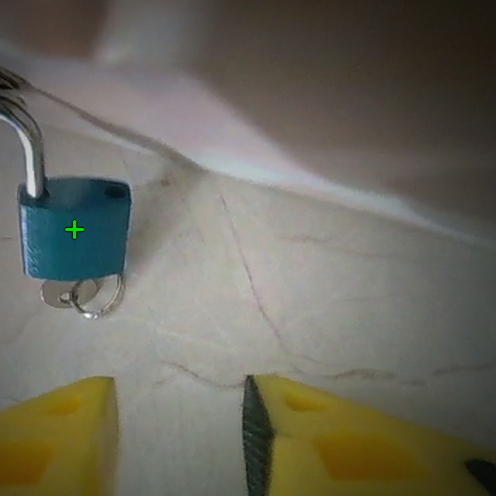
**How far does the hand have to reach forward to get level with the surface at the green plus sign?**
0.038 metres

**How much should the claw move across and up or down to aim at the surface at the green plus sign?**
0.023 metres left, 0.012 metres up

